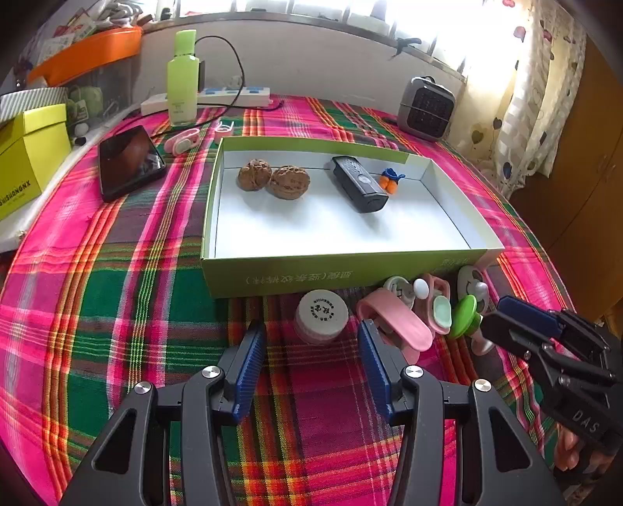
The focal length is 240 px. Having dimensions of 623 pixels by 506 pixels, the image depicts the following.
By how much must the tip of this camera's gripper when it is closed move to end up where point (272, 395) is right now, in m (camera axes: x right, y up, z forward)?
(-0.019, -0.031, -0.024)

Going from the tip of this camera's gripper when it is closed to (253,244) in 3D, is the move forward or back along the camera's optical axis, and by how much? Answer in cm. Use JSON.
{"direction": "forward", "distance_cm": 2.9}

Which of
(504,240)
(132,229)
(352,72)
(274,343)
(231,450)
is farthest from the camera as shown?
(352,72)

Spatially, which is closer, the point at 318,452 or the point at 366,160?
the point at 318,452

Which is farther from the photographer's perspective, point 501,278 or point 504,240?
point 504,240

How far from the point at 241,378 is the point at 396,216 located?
7.51 inches

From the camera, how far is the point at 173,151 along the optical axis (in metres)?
0.21

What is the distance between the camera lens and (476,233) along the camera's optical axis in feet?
0.65

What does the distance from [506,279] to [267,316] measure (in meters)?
0.25

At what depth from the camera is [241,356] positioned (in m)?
0.09

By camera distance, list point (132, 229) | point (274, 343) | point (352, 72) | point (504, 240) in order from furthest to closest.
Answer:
point (352, 72) > point (504, 240) > point (132, 229) > point (274, 343)

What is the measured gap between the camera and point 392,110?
0.57 metres

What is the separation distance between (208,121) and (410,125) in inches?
14.95

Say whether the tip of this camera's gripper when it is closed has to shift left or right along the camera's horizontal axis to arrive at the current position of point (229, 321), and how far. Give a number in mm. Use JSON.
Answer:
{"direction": "left", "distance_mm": 46}

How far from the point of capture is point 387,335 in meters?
0.13

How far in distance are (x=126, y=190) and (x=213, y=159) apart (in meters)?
0.10

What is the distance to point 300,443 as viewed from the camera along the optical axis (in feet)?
0.30

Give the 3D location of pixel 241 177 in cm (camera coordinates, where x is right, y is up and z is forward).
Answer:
(-5.7, 7.1, 18.2)

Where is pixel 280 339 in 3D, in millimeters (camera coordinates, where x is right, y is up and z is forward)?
(-17, -41, 126)

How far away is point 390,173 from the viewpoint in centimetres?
23.2

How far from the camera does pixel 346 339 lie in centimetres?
13.3

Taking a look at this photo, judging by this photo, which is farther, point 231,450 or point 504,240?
point 504,240

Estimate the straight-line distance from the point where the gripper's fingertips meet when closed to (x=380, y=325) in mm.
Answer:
40

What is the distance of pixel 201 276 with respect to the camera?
139 millimetres

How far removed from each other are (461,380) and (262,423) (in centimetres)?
12.7

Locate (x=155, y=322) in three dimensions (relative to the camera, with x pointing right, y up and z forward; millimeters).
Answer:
(-90, -33, 115)

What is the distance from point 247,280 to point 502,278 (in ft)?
0.81
